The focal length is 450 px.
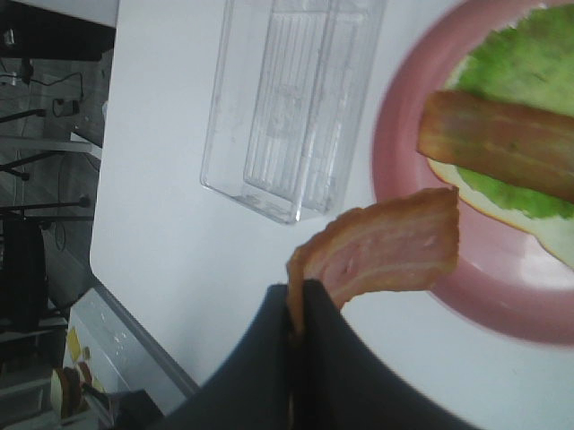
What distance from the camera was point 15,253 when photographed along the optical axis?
213.0 centimetres

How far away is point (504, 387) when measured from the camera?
0.29m

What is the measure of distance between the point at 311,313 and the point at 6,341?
3395 mm

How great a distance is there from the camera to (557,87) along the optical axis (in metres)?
0.25

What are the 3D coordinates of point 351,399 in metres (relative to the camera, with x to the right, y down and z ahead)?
(0.010, 0.030, 0.067)

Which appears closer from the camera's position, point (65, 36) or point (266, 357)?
point (266, 357)

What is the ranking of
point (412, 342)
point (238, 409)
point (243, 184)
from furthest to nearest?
point (243, 184) > point (412, 342) > point (238, 409)

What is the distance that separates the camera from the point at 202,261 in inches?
20.83

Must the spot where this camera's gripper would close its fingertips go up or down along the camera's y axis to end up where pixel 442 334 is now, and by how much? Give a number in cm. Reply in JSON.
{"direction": "down", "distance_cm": 6.5}

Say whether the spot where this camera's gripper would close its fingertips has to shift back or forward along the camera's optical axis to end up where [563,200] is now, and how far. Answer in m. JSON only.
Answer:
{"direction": "forward", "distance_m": 0.123}

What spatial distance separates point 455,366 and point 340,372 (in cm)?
27.4

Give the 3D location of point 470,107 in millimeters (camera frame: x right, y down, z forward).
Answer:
(112, -55, 275)

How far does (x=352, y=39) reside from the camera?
14.77 inches

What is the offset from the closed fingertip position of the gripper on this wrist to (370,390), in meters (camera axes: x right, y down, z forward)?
(0.013, -0.001, -0.050)

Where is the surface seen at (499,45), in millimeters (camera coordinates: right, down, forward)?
(127, -92, 271)

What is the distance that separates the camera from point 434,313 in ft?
1.06

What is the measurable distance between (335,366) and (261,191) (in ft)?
1.25

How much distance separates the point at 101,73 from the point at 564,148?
2.55m

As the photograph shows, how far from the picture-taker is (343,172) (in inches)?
15.02

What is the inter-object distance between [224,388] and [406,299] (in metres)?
0.29

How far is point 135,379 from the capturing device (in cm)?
103.6

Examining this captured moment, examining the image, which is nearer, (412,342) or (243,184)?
(412,342)

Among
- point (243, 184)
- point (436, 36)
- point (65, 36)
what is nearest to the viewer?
point (436, 36)

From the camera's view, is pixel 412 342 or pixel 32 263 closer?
pixel 412 342

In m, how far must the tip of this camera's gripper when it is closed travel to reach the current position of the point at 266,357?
0.04

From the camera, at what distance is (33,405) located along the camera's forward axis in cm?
247.2

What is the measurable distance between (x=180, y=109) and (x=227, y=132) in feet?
0.40
